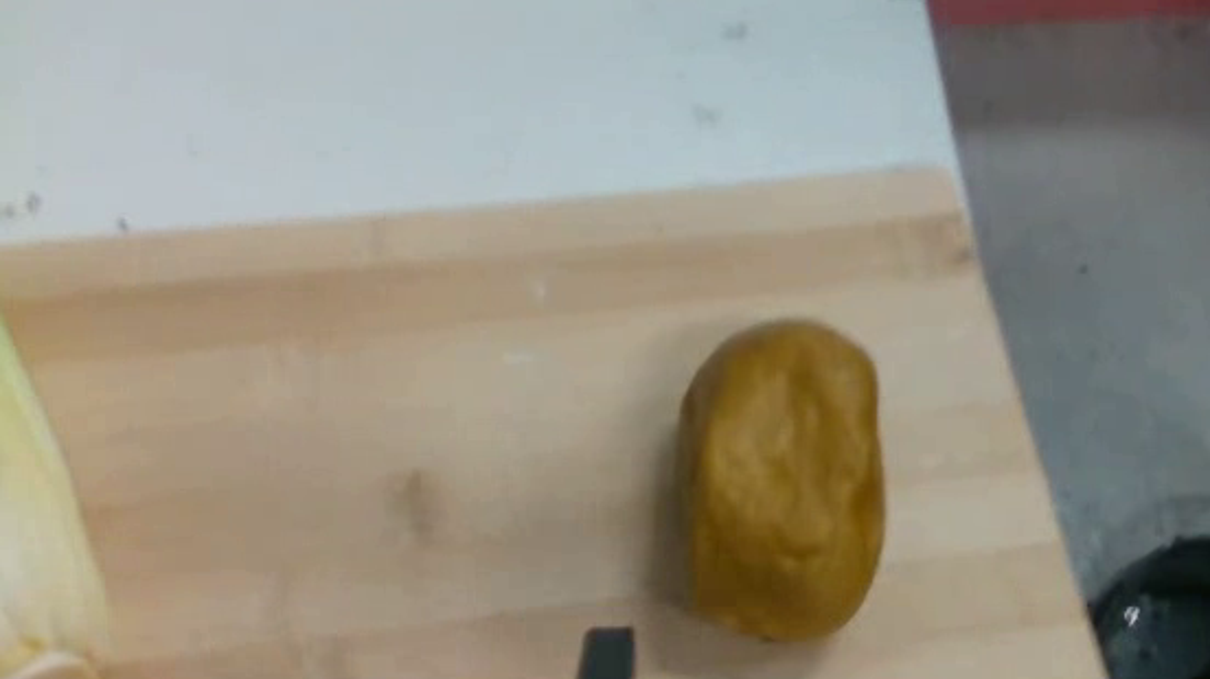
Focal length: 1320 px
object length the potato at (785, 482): 9.1 centimetres
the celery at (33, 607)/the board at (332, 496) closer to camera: The celery
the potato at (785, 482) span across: 5.7 centimetres
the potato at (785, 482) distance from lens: 35.2 centimetres
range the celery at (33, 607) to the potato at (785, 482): 18.9 centimetres
